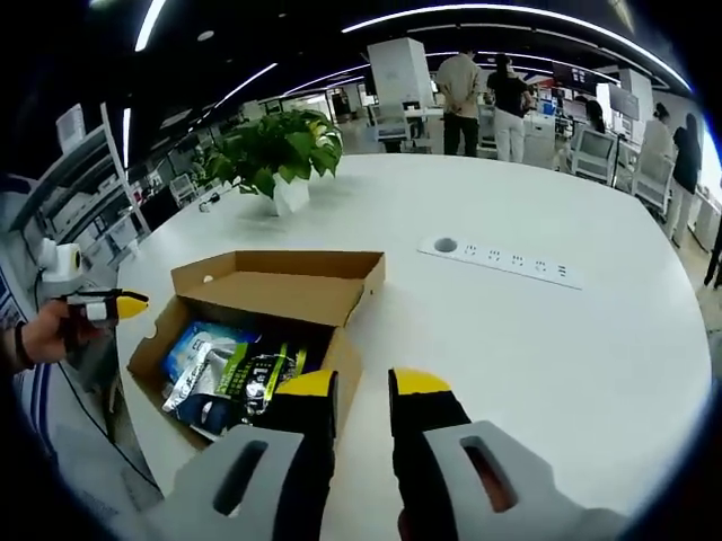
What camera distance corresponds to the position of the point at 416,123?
2.800 metres

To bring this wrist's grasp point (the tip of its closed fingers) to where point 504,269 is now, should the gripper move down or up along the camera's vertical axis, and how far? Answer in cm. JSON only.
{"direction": "up", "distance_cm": 5.2}

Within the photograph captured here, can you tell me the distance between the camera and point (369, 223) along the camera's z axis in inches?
19.66

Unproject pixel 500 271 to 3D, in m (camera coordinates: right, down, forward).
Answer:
(0.211, 0.005, 0.322)

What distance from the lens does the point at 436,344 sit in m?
0.258

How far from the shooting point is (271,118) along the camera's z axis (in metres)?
0.443

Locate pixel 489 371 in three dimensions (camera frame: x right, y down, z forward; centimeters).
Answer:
(13.7, 11.3, 21.5)

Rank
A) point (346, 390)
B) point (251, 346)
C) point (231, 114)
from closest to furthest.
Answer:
1. point (346, 390)
2. point (251, 346)
3. point (231, 114)

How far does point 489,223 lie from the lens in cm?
41.9

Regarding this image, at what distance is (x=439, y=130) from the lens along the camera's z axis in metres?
2.482

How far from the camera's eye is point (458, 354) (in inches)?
9.50

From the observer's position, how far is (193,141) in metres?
4.069

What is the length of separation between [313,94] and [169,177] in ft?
12.982

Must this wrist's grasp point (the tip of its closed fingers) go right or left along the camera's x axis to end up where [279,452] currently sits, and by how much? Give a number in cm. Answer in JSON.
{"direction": "left", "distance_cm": 3.3}

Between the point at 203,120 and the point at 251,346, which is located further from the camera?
the point at 203,120

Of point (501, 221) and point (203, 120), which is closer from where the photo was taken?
point (501, 221)

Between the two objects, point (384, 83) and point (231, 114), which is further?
point (231, 114)

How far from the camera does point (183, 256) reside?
2.022 ft

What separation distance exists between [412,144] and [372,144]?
2.596ft

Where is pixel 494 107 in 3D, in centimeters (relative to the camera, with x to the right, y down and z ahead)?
(131.2, -158.8, 169.3)

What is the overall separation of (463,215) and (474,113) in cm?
206.1

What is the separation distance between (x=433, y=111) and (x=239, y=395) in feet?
11.008

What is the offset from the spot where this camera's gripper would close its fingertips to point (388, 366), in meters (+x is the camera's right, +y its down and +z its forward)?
(0.018, 0.056, 0.122)

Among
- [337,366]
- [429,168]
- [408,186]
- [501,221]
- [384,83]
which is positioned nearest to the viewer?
[337,366]

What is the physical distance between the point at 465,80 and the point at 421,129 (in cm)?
137.5

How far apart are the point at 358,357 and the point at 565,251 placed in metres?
0.399

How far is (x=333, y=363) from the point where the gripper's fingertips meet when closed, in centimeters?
6.5
